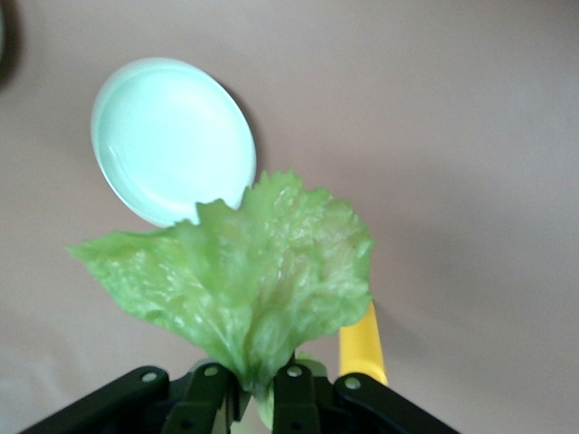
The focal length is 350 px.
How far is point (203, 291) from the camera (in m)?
0.114
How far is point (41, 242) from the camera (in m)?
0.526
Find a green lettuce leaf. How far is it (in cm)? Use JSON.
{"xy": [251, 282], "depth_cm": 11.2}
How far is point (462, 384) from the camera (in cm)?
51.4
